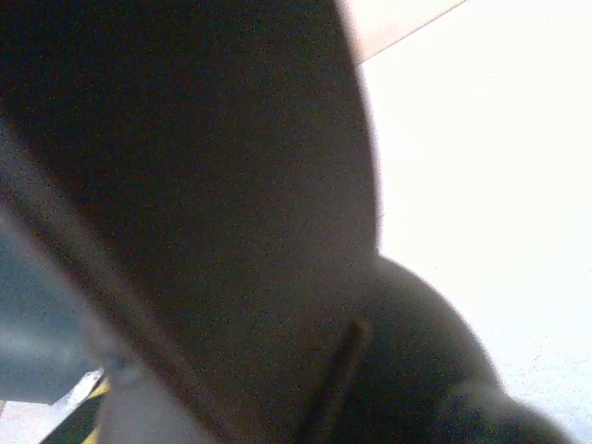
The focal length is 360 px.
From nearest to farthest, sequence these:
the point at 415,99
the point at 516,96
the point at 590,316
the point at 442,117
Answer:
1. the point at 590,316
2. the point at 516,96
3. the point at 442,117
4. the point at 415,99

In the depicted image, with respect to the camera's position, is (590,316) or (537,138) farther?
(537,138)

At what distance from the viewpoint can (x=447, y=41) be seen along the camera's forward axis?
1.223 feet

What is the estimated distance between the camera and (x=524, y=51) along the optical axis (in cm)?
31.1

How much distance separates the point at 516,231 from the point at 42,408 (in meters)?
0.592

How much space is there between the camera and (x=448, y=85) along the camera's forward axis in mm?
345

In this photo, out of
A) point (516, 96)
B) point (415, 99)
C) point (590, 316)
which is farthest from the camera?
point (415, 99)

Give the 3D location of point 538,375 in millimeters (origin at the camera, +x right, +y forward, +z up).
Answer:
(140, 207, -88)

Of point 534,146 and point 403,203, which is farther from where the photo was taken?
point 403,203

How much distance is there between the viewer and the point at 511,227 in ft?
0.829

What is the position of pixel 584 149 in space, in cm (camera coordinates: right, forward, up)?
(19.9, 24.7, 5.0)

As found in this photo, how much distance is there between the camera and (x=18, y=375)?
40.5 cm

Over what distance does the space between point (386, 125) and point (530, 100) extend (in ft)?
0.414

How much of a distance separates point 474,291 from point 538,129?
135mm

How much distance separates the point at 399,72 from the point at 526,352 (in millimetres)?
302

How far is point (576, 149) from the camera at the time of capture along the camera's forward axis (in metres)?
0.250

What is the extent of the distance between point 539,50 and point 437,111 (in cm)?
9.0

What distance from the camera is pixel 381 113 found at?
0.382 meters

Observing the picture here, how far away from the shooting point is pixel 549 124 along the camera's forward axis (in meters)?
0.269

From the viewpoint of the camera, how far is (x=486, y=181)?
279 mm

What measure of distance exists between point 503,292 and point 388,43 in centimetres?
33.1

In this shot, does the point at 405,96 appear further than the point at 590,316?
Yes

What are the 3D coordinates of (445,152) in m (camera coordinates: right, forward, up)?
(0.131, 0.313, 0.060)
